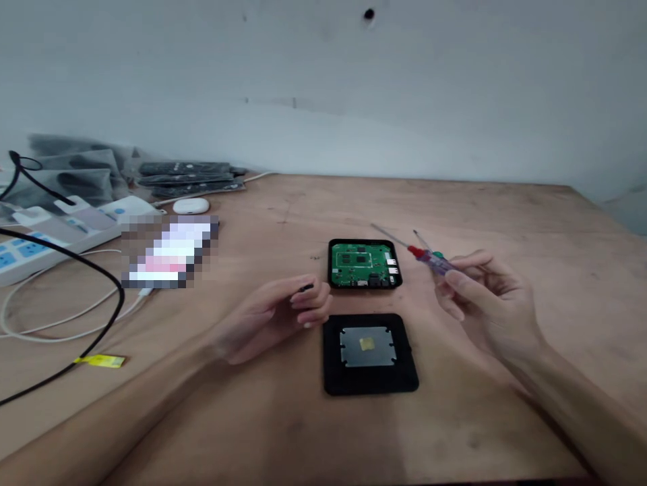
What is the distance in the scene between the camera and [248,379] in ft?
0.785

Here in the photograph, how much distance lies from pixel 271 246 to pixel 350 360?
0.240m

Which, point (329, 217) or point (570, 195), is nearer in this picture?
point (329, 217)

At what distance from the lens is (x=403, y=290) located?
12.41 inches

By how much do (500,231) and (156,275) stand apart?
629 millimetres

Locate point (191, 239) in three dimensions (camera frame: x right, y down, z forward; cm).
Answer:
(-22.9, -0.9, 38.4)

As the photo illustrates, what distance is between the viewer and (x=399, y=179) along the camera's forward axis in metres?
0.515

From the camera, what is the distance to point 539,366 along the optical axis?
0.575 feet

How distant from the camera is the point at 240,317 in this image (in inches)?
7.85

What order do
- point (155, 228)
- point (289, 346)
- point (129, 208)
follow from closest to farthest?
1. point (289, 346)
2. point (155, 228)
3. point (129, 208)

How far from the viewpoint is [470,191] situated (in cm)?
49.8

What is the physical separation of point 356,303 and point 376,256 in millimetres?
105

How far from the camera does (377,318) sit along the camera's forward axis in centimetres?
28.0

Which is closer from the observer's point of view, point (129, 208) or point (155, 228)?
point (155, 228)

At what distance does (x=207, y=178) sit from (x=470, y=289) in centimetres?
49.2

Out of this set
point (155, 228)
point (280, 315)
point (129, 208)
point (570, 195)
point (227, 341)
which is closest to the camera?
point (227, 341)

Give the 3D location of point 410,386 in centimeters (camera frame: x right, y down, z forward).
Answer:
(9.8, 21.2, 22.9)

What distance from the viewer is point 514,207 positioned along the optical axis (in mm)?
459

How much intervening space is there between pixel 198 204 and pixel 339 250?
293 mm

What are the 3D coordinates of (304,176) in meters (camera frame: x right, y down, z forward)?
(-0.044, -0.209, 0.511)

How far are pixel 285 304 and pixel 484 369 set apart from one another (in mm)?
258

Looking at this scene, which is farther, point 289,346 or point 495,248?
point 495,248

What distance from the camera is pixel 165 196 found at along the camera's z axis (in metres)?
0.433
